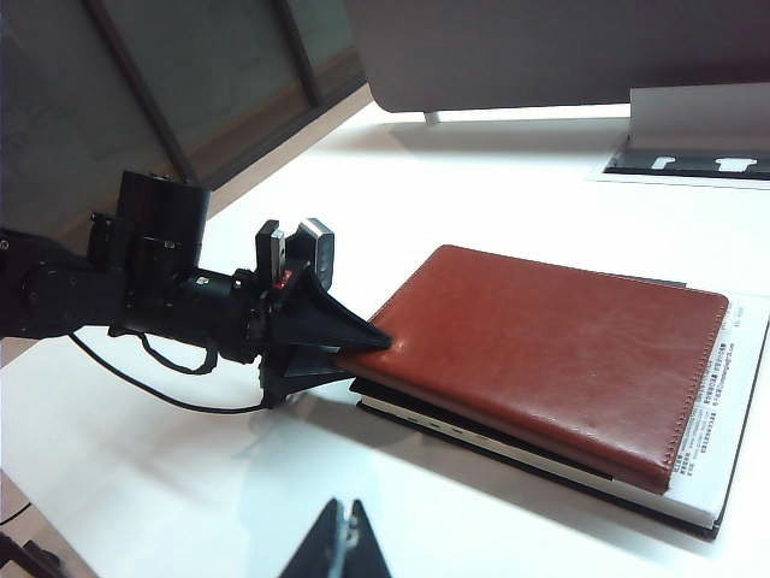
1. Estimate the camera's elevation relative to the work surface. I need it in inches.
The camera is at 12.0 inches.
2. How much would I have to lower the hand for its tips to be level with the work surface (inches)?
I'd estimate 8.9 inches.
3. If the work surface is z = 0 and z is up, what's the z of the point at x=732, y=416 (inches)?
It's 0.9 inches up.
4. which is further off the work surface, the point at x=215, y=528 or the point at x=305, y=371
It's the point at x=305, y=371.
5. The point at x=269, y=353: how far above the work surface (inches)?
It's 2.6 inches up.
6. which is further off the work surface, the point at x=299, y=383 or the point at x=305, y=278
It's the point at x=305, y=278.
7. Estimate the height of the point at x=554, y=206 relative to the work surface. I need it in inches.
It's 0.0 inches up.
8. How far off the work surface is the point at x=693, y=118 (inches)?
Its height is 0.8 inches.
